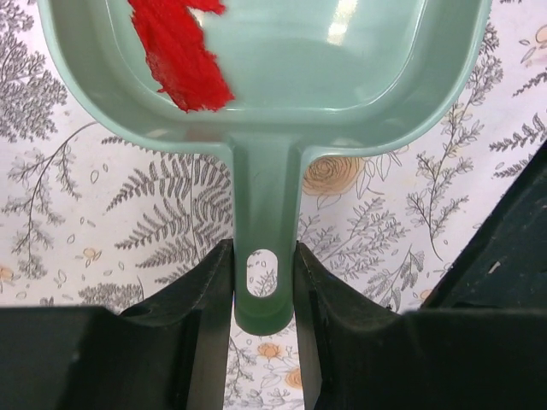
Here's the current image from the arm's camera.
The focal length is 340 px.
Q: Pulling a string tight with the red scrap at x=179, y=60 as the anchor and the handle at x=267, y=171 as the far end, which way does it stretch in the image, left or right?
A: right
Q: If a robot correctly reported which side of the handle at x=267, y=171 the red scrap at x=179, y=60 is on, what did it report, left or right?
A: left
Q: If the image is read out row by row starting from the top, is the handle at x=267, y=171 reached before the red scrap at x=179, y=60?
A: no
